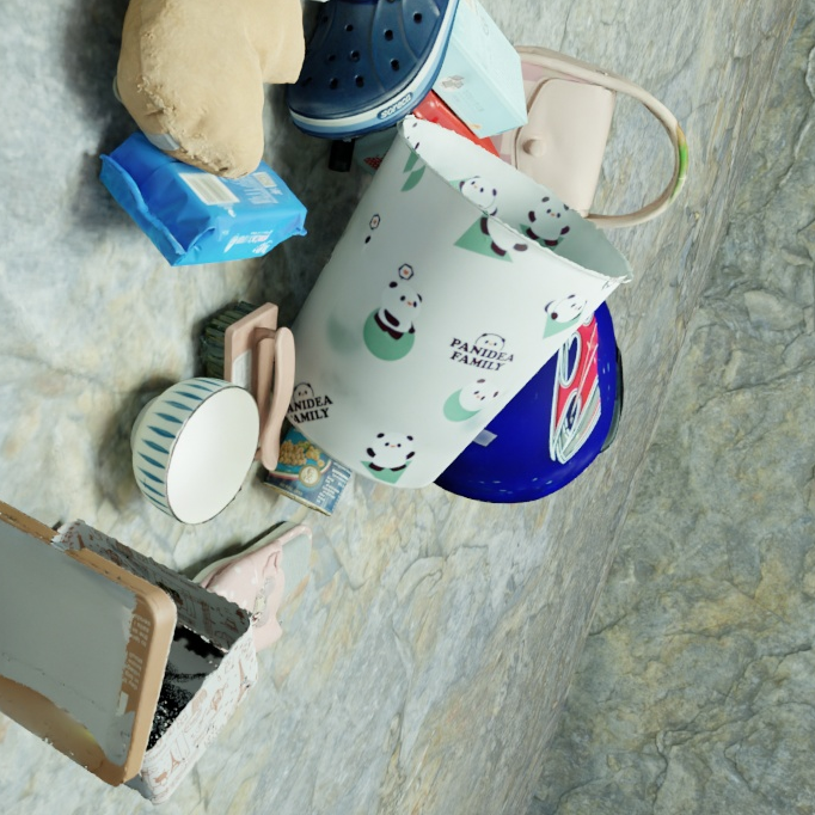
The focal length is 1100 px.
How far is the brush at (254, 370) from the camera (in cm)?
92.5
